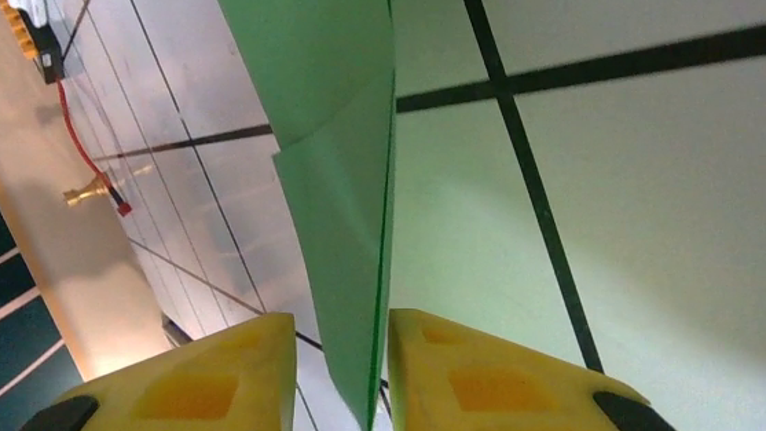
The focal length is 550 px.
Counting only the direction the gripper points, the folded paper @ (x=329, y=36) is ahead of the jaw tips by 2.5 inches.
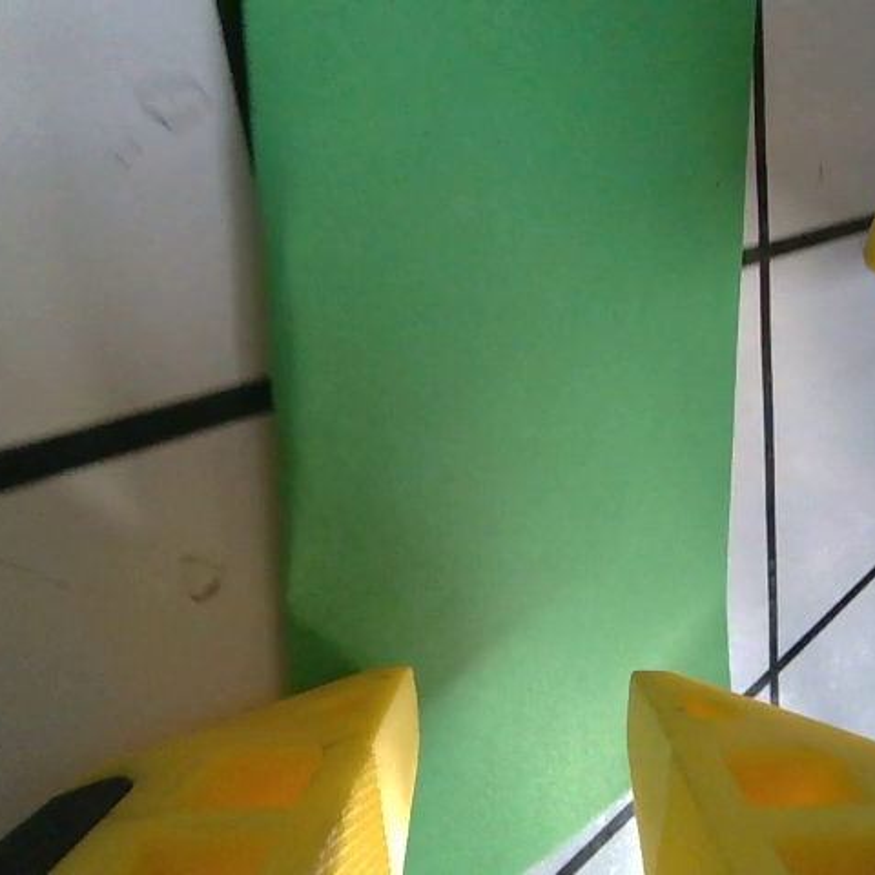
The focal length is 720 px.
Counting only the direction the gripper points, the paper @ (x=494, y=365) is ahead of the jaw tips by 1.1 inches.
